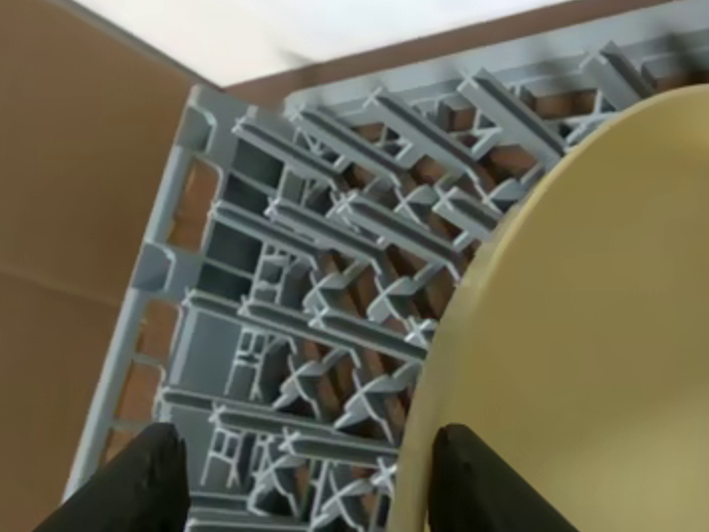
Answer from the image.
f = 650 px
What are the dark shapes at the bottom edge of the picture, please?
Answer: The gripper's fingers
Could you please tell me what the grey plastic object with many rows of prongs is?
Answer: A dish rack
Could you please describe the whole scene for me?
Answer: A grey plastic rack with rows of upright prongs sits on a brown surface, with a smooth yellow, rounded-edge item in front of it on the right. Two dark gripper fingers reach in from the bottom of the picture. A white area is visible at the top.
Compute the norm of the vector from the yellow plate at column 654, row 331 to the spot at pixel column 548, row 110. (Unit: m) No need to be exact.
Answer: About 0.21 m.
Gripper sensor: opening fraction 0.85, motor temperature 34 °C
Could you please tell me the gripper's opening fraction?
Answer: 0.85
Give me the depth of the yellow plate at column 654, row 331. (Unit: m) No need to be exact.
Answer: About 0.14 m.
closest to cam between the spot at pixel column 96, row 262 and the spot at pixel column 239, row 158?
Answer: The spot at pixel column 239, row 158.
